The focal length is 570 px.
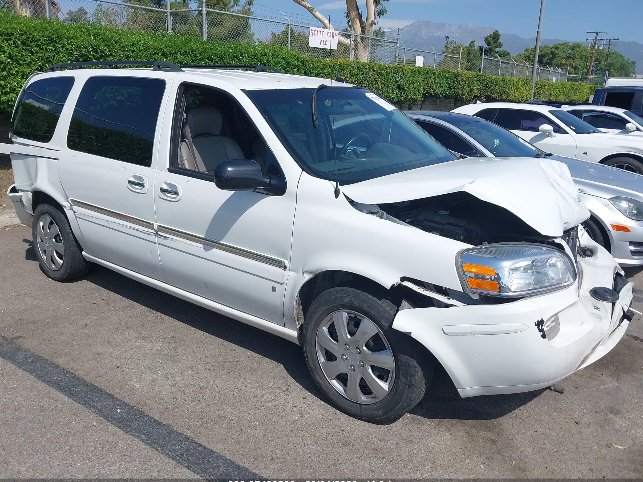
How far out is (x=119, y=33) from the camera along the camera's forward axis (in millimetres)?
10169

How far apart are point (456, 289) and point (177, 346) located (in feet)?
7.48

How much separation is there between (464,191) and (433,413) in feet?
4.54

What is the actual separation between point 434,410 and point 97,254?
10.1ft

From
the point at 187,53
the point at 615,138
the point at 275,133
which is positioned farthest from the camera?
the point at 187,53

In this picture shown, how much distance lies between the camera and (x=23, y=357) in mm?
4009

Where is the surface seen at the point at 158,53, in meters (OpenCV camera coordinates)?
(-3.04, -3.49, 10.63)

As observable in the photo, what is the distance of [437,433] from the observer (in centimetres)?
329

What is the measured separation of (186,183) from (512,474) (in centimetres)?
269

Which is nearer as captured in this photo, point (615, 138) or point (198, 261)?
point (198, 261)

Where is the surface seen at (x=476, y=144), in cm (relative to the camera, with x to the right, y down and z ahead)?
(177, -111, 655)

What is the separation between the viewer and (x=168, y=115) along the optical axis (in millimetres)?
4118

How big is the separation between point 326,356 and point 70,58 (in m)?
8.15

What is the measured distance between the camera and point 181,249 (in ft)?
13.2

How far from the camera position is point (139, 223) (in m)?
4.28

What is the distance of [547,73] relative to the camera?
38.5m

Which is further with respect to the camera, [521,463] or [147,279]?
[147,279]

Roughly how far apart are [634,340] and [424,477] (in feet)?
8.65

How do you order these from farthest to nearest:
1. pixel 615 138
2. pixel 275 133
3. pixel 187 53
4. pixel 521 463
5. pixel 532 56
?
pixel 532 56 → pixel 187 53 → pixel 615 138 → pixel 275 133 → pixel 521 463

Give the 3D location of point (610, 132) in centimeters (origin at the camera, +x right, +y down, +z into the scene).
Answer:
(541, -204, 1070)

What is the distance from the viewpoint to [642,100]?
14.6m

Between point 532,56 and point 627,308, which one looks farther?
point 532,56

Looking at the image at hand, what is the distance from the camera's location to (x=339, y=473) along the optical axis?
2926 mm
